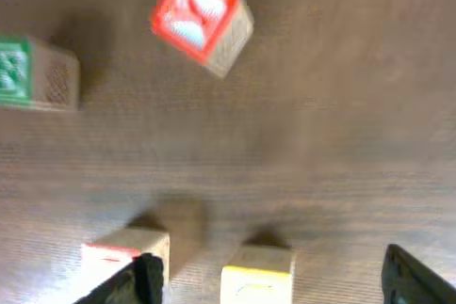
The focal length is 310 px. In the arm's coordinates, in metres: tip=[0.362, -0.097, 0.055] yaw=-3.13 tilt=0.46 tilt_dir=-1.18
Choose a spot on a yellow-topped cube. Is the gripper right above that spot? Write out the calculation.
Yellow-topped cube: pixel (258, 271)
Where the gripper would land: (282, 222)
Error right in the image: about -0.007 m
Error up in the image: about -0.016 m
Image right, in the arm's axes = (cos(yaw), sin(yaw)) = (cos(-3.13), sin(-3.13)) = (-1.000, -0.012)
Image up, in the arm's axes = (-sin(yaw), cos(yaw)) = (0.012, -1.000)
Move = error right * image right + error up * image up = -0.007 * (-1.000, -0.012) + (-0.016) * (0.012, -1.000) = (0.007, 0.016) m
Goal = tip + move = (0.362, -0.097) + (0.007, 0.016) = (0.369, -0.081) m
Distance to move = sqrt(0.007^2 + 0.016^2) = 0.017 m
Lined up (within 0.02 m)? 0.017 < 0.02, so yes
